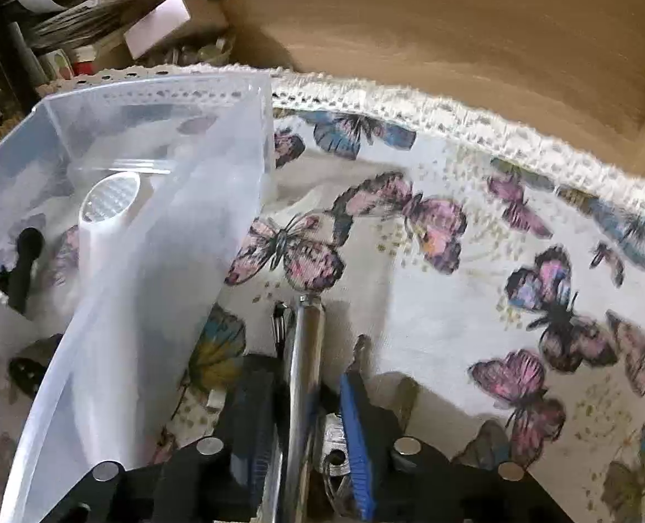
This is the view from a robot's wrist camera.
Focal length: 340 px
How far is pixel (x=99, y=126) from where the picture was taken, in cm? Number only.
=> 16.9
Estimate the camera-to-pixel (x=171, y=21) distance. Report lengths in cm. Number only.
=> 21.8
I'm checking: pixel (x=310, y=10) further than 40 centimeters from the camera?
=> no
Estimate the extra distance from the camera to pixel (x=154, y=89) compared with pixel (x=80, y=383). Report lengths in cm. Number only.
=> 8.2
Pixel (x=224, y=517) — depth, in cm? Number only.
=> 5.6
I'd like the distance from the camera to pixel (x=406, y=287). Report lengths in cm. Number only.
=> 15.9
